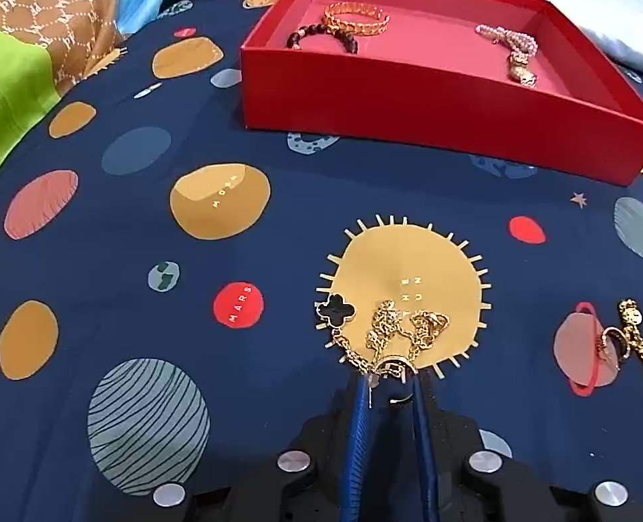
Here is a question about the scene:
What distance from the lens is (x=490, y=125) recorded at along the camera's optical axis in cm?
19.3

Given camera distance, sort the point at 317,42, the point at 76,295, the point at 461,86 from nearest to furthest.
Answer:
the point at 76,295 < the point at 461,86 < the point at 317,42

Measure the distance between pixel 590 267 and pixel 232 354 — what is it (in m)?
0.170

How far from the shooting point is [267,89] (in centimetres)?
19.3

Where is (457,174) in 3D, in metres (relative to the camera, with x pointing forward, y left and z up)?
(0.202, -0.070, 0.045)

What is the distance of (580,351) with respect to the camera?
0.146 m

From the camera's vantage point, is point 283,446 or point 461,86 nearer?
point 283,446

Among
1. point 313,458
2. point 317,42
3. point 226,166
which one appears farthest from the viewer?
point 317,42

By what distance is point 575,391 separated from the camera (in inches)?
5.33

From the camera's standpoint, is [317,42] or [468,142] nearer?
[468,142]

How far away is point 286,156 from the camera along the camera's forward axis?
8.03 inches

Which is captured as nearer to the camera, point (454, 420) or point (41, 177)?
point (454, 420)

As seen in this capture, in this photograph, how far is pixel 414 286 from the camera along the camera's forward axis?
0.161m

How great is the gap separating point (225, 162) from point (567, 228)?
179mm

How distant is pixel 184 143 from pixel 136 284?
0.293 ft

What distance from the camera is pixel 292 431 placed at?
127 mm

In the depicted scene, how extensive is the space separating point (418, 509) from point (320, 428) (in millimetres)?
54

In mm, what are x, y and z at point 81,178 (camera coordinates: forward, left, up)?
(195, 133, 45)

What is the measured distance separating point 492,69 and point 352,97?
16.6 cm

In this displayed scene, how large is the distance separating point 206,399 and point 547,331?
137 millimetres

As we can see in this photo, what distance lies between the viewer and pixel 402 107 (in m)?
0.194

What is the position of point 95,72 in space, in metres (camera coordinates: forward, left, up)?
(0.270, 0.188, 0.149)

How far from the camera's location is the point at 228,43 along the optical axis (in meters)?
0.286
